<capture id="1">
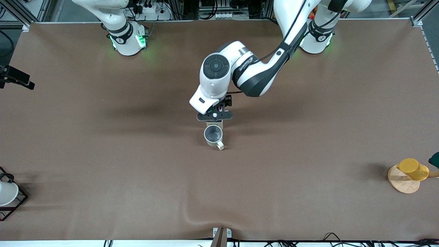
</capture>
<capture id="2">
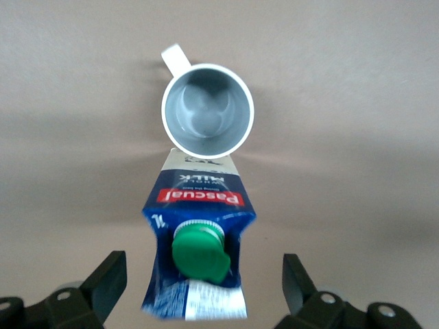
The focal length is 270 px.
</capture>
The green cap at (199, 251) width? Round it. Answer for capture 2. approximately 3 cm
